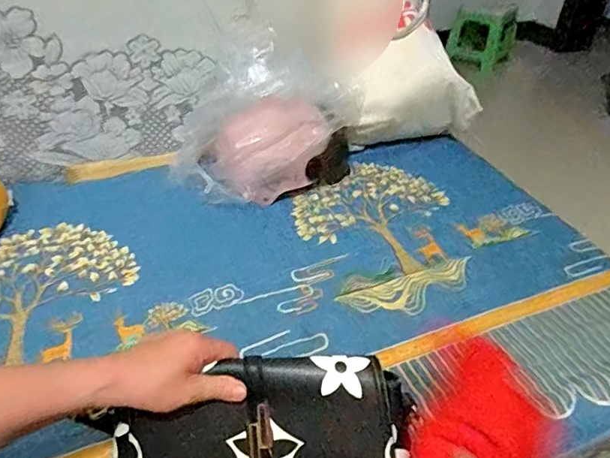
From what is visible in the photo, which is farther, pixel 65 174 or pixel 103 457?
pixel 65 174

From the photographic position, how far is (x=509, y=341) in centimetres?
68.4

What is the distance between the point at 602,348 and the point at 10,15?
1073mm

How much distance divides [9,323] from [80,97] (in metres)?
0.460

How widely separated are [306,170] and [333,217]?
101 millimetres

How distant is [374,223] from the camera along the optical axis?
88.9cm

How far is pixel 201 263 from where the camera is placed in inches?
30.61

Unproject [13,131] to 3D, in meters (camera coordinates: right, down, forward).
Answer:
(-0.550, -0.183, 0.893)

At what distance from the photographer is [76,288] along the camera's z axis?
2.385 feet

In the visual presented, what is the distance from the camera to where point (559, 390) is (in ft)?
2.058

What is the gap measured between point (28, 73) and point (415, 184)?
75.9 centimetres

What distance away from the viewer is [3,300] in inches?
27.11

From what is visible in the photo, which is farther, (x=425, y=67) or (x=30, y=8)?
(x=425, y=67)

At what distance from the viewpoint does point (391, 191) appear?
37.80 inches

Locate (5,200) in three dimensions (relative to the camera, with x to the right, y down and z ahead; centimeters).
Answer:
(-49.9, -4.8, 79.0)

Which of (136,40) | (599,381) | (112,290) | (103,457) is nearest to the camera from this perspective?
(103,457)

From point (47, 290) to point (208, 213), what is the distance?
0.954ft

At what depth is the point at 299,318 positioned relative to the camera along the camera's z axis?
2.301 feet

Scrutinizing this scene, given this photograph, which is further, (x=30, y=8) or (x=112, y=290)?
(x=30, y=8)

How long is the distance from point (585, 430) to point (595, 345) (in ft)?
0.448

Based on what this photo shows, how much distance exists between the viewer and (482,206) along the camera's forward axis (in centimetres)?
94.7

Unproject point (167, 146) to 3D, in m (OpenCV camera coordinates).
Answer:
(-0.288, -0.173, 1.009)

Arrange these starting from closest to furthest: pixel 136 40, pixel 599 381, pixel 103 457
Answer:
pixel 103 457
pixel 599 381
pixel 136 40
